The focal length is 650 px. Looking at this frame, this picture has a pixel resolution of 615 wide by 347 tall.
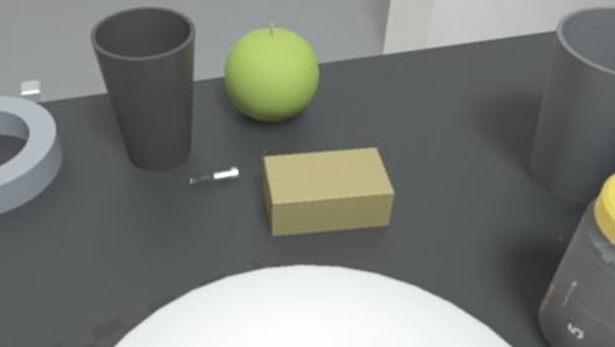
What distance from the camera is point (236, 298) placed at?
37.8 centimetres

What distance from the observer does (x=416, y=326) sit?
14.69 inches

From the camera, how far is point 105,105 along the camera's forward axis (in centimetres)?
54.0

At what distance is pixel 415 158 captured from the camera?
50.8cm

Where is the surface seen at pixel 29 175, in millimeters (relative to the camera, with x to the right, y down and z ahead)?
(-195, 1, 444)

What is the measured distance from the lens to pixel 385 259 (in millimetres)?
430

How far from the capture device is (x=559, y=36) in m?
0.43

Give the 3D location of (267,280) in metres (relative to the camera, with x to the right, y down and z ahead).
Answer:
(-0.024, 0.064, 0.386)

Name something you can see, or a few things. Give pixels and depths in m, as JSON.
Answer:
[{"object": "cup", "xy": [149, 82], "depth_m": 0.420}]

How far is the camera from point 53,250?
16.52 inches

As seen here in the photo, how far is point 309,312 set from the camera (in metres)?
0.38
